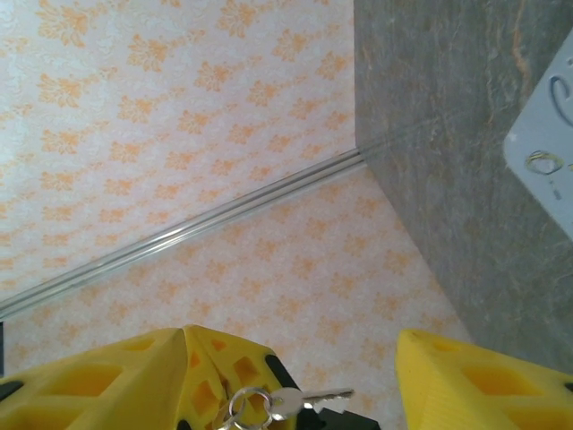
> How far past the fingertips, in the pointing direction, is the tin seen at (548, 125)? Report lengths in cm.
about 8.9 centimeters
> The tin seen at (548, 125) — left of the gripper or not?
no
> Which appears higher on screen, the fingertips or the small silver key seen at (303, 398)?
the fingertips
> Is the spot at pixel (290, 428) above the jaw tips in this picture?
no
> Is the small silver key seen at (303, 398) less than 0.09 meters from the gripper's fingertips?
yes
